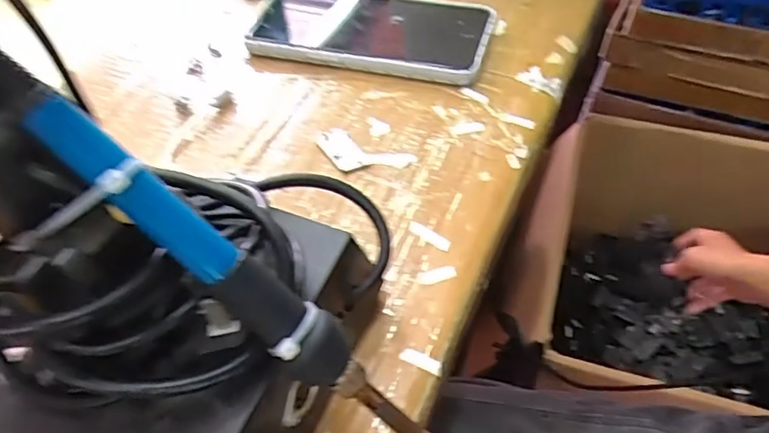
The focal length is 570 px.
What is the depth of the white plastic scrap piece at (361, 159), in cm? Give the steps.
Endpoints: (318, 136), (406, 166)
Physical span ≈ 5.4 cm
Span in the image = √((406 − 318)² + (166 − 136)²) = 93 px
Depth = focal length × physical span ÷ span in the image = 570 × 5.4 ÷ 93 = 33.1 cm
